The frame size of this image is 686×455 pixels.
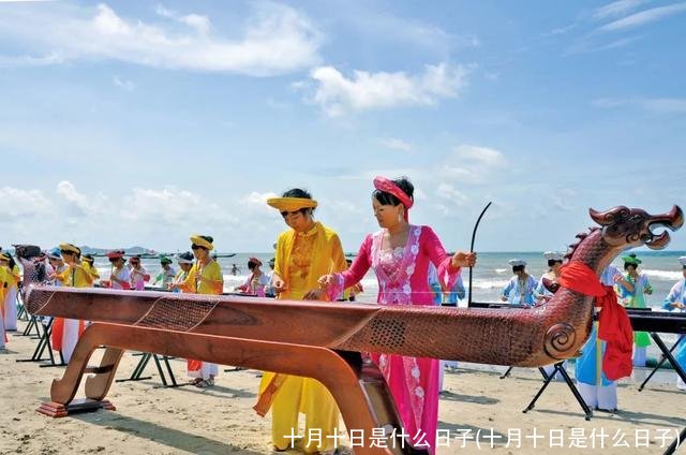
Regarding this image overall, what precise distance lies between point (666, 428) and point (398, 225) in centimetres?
380

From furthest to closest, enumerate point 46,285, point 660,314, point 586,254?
point 46,285, point 660,314, point 586,254

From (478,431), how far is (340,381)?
2.73 metres

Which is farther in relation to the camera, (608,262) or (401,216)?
(401,216)

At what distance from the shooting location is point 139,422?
5582 millimetres

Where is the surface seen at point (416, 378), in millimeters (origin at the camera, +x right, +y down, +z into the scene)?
(435, 893, 3852)

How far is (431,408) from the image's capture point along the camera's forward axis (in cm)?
384

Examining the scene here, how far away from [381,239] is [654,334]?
2200mm

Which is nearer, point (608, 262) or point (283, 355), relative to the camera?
point (608, 262)

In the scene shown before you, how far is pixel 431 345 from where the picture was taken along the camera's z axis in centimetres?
307

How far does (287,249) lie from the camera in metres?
5.03

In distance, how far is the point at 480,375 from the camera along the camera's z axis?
30.2 feet

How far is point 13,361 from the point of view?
31.4 ft

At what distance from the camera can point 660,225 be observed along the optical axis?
2.84 meters

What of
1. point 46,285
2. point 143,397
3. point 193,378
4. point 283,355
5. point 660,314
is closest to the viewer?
point 283,355

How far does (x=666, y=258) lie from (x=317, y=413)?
57395 millimetres

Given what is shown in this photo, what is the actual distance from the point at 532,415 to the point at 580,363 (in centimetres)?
104

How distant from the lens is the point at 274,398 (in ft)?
15.8

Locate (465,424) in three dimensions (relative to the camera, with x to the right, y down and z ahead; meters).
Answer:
(1.12, 1.80, 5.95)

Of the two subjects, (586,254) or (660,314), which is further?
(660,314)

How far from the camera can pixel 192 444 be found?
16.0ft

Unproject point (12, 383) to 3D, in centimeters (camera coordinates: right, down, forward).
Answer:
(-379, 179, 744)

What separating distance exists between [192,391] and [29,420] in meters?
2.12
